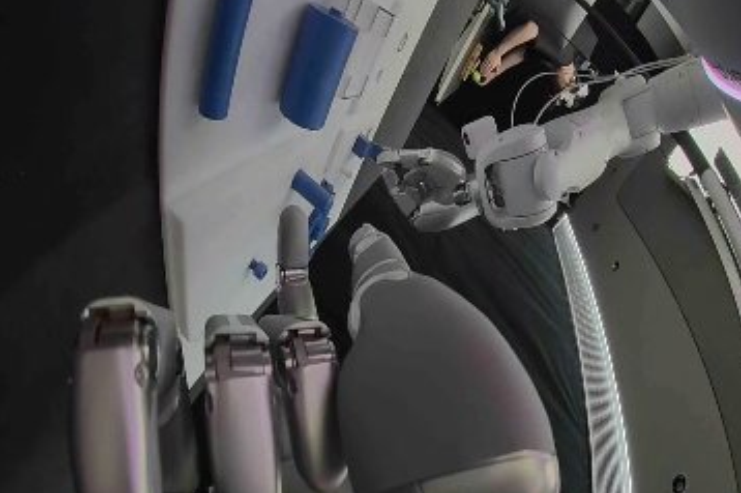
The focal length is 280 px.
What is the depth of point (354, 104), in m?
0.28
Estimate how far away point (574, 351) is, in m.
1.74
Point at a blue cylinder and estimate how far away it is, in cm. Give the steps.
Position in the image: (325, 40)
Opposite edges: (300, 127), (334, 12)
Size in the image = sqrt((334 - 300)^2 + (127 - 12)^2) = 120 px
Real size: about 6.0 cm
Distance from the camera = focal length * real size / size in the image = 280 * 6.0 / 120 = 14.0 cm
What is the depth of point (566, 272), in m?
2.32
